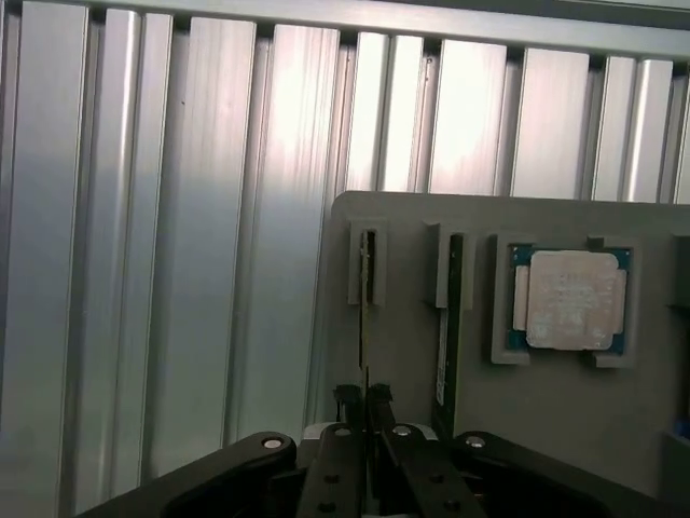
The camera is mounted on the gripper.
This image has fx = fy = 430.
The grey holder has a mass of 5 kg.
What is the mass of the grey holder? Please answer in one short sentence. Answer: The grey holder has a mass of 5 kg.
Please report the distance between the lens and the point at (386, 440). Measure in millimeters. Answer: 104 mm
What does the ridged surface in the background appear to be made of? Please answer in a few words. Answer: Shiny, silver-coloured metal
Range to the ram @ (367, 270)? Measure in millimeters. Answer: 173 mm
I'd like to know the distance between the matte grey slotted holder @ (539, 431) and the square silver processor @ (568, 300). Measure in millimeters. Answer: 64 mm
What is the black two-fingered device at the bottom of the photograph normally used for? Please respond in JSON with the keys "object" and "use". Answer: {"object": "gripper", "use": "grasping and holding objects"}
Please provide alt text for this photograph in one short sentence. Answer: A black robotic gripper is positioned in front of a grey holder containing computer components, with a ridged metal surface behind.
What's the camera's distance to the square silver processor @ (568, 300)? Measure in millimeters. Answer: 182 mm
